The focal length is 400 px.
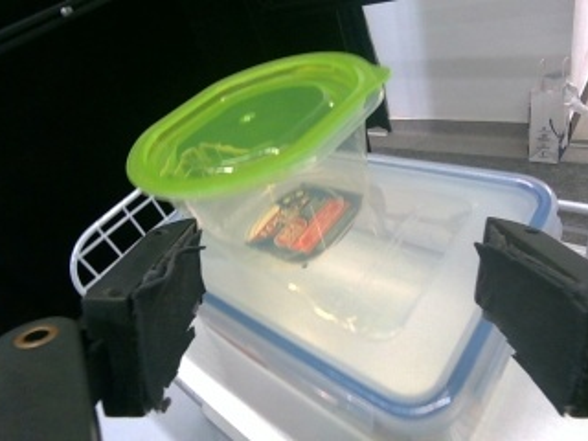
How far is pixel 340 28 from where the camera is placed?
1.16 meters

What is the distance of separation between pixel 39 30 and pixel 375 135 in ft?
4.66

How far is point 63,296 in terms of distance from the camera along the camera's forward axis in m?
1.20

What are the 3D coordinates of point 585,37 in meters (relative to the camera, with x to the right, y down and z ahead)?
(1.033, -0.648, 1.371)

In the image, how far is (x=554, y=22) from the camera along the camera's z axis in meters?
1.24

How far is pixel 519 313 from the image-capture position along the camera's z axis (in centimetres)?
8.0

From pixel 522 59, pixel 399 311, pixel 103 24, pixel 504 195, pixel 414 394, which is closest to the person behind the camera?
pixel 414 394

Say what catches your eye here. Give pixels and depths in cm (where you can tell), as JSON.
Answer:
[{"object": "green-lidded tub", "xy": [285, 184]}, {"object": "blue-rimmed box", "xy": [432, 368], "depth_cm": 12.8}]

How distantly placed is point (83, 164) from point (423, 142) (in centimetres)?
134.7

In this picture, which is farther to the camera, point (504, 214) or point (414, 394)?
point (504, 214)

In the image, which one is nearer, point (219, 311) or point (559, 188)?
point (219, 311)

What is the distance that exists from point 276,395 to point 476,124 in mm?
1699

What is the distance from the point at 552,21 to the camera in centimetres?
124.1

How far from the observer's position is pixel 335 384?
0.14 metres

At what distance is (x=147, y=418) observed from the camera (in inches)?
18.79

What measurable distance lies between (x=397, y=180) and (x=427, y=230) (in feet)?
0.13

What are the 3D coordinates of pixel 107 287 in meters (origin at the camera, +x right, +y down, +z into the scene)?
(-0.032, 0.012, 0.070)

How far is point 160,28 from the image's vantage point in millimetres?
1195
